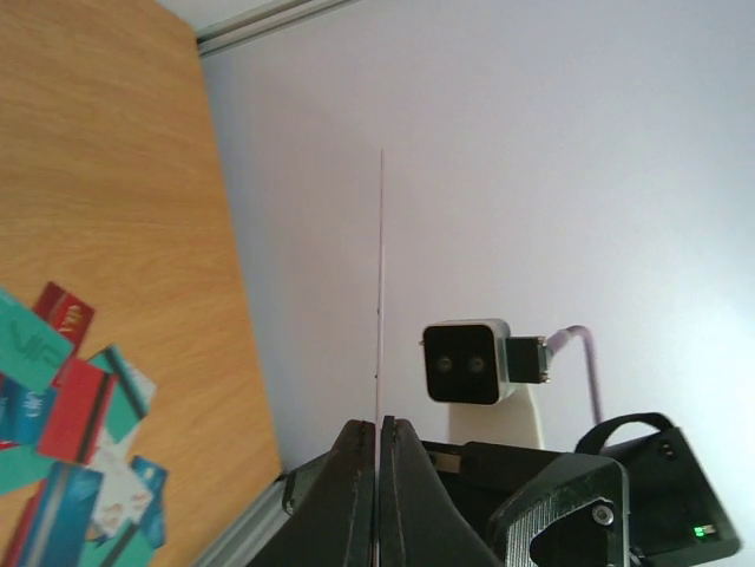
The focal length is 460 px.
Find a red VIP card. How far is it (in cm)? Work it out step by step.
Position in the image: (72, 430)
Edges: (61, 460), (94, 368)
Size in pixels = √((94 - 61)² + (460 - 368)²) = 98 px
Real size ≈ 8.3 cm
Depth = focal length × real size / size in pixels = 460 × 8.3 / 98 = 39.0 cm
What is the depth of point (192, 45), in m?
0.694
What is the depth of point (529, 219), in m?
0.642
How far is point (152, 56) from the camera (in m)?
0.602
